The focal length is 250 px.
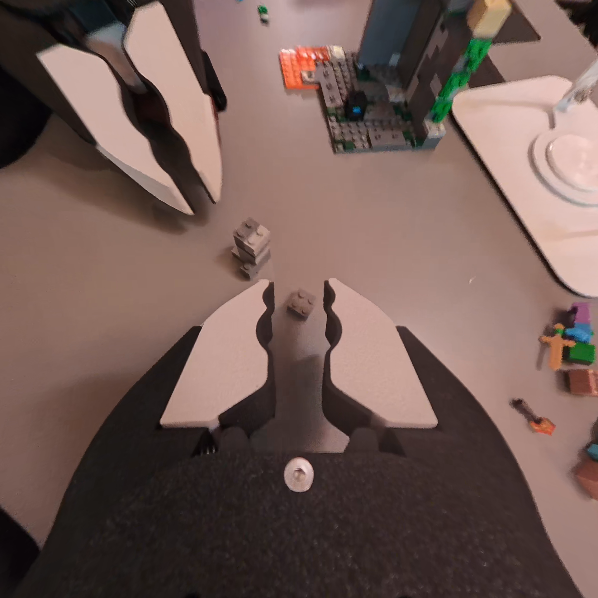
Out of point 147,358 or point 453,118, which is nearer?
point 147,358

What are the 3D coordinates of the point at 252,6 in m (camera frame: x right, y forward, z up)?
(-0.050, 0.272, 0.317)

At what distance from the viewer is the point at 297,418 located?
0.16 meters

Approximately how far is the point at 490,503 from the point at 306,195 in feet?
0.67

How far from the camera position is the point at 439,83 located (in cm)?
20.0

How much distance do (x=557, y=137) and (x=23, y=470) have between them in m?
0.48

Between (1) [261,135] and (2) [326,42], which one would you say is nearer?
(1) [261,135]

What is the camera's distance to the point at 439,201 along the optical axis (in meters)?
0.22

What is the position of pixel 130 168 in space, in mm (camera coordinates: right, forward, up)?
(-96, 144, 74)

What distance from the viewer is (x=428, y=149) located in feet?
0.76

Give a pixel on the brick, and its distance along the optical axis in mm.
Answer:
(301, 304), 169 mm

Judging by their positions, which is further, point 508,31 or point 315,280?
point 508,31

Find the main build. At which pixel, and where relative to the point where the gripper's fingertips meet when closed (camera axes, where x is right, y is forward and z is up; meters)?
[372,129], offset (0.066, 0.083, 0.145)

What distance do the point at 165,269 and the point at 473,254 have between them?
0.782ft

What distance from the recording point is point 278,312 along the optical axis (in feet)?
0.58

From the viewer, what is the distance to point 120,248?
7.03 inches

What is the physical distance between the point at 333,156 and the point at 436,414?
0.724 feet

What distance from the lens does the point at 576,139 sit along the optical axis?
0.777 feet

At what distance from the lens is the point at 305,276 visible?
185 millimetres
